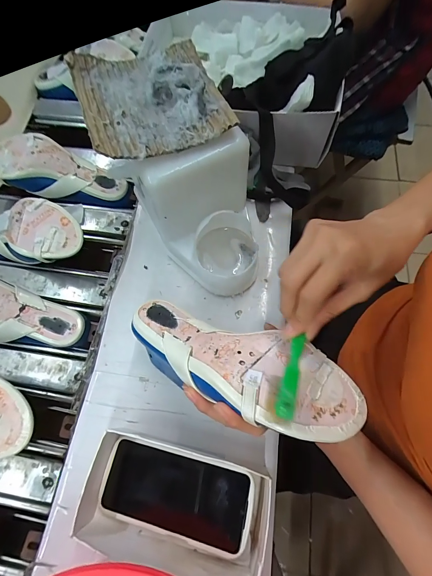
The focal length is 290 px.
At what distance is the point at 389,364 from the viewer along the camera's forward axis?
0.308 m

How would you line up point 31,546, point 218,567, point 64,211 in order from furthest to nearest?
1. point 64,211
2. point 31,546
3. point 218,567

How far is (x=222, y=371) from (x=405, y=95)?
79.3 centimetres

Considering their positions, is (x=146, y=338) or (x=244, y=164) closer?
(x=146, y=338)

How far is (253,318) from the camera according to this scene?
41.7cm

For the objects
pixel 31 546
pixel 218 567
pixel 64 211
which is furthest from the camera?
pixel 64 211

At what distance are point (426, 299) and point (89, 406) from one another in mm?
397

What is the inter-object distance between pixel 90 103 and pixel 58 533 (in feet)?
1.609

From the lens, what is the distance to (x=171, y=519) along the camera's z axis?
1.020 feet

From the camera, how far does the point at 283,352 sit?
0.257 metres

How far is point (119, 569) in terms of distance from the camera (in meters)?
0.237

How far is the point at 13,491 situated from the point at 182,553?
238 mm

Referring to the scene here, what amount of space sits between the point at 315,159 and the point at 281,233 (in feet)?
0.470

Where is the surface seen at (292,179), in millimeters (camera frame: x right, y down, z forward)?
(131, -187, 499)

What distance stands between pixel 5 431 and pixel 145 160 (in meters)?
0.353

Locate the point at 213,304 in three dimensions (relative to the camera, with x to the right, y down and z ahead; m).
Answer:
(-0.004, 0.024, 0.427)

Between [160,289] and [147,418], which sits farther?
[160,289]

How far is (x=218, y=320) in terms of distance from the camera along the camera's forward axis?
41.9 centimetres

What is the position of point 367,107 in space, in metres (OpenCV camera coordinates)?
(0.351, -0.417, 0.672)

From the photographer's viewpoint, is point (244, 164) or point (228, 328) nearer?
point (244, 164)

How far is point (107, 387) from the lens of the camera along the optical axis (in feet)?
1.277

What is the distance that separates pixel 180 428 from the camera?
36.7 centimetres

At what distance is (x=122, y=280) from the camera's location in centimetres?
44.1
